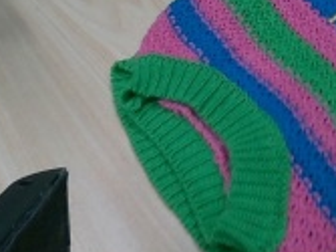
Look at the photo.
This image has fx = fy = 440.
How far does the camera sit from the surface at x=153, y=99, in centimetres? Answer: 22.1
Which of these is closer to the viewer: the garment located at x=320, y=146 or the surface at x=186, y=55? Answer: garment located at x=320, y=146
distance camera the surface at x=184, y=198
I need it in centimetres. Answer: 19.1
